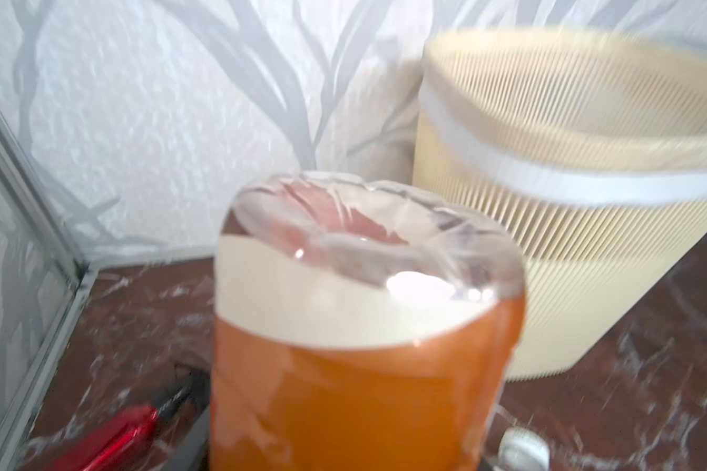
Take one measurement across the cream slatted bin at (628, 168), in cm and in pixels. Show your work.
Physical span ~ 27.9 cm
Opposite edges: (465, 32), (678, 258)
Apparent span = sqrt((678 - 465)**2 + (258 - 32)**2) = 311 px
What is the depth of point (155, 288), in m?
0.515
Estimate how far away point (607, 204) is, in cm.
23.7
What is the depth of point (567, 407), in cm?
39.1
